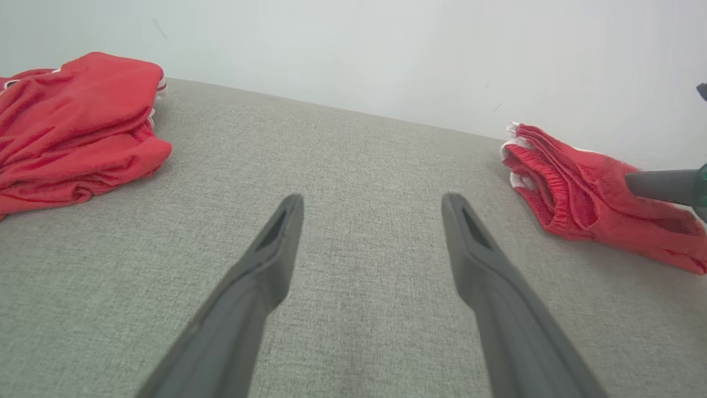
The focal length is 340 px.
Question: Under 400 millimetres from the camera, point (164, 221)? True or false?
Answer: True

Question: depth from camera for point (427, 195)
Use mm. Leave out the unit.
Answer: 294

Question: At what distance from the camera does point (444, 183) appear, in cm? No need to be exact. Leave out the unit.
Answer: 31

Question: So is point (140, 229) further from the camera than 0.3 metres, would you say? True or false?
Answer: False

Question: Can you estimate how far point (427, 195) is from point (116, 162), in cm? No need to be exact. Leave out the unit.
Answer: 23

